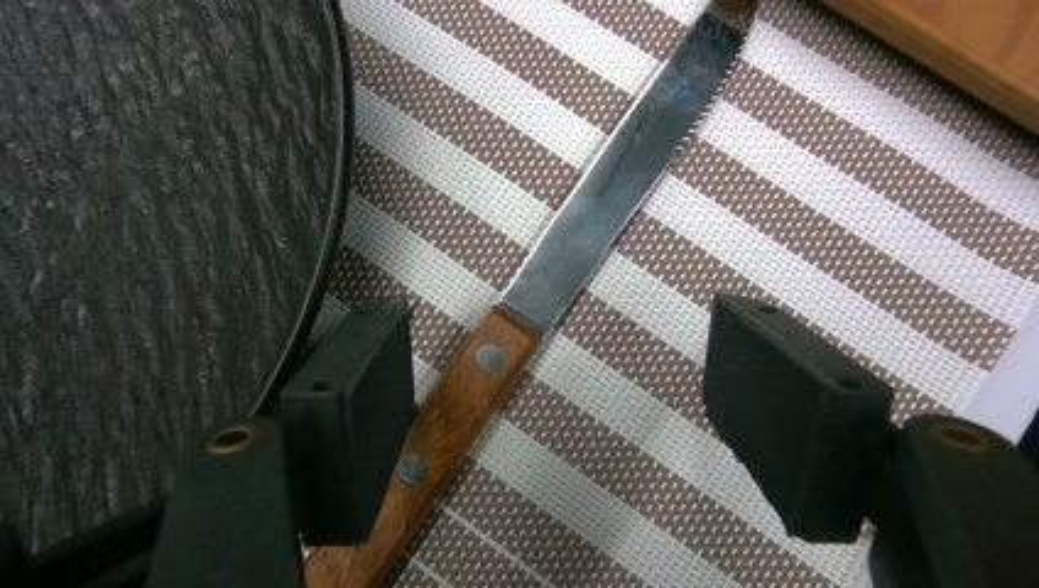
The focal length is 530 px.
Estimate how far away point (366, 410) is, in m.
0.073
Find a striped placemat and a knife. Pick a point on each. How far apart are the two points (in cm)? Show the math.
Striped placemat: at (841, 207), depth: about 12.4 cm
Knife: at (471, 393), depth: about 11.9 cm
Difference across the image: about 9.6 cm
Depth difference = 12.4 - 11.9 = 0.5 cm
Straight-line distance = sqrt(difference across the image^2 + depth difference^2) = sqrt(9.6^2 + 0.5^2) = 9.6 cm
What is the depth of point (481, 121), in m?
0.133
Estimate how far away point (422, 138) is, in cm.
13.4
